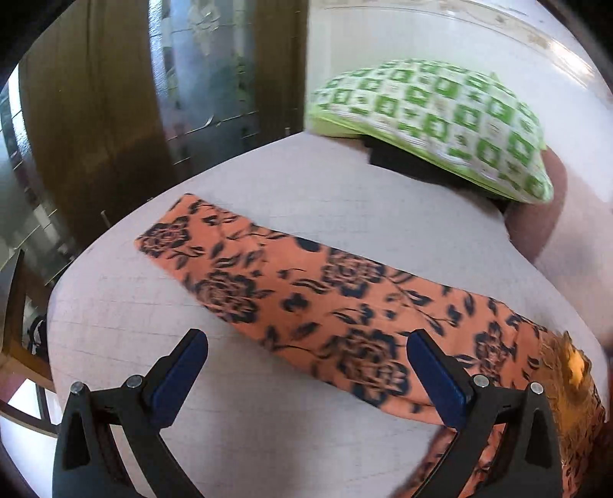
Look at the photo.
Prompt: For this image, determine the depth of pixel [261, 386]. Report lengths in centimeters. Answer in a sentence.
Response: Pixel [261, 386] appears at a camera distance of 16.4 cm.

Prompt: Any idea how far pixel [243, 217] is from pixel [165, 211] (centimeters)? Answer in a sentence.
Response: The distance from pixel [243, 217] to pixel [165, 211] is 13.1 cm.

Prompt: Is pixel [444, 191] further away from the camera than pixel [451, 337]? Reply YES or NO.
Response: YES

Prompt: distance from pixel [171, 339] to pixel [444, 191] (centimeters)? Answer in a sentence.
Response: From pixel [171, 339] to pixel [444, 191] it is 47.8 cm.

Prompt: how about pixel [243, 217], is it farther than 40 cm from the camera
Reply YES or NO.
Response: NO

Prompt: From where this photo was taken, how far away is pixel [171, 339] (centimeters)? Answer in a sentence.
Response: From where the picture was taken, pixel [171, 339] is about 18.7 cm away.

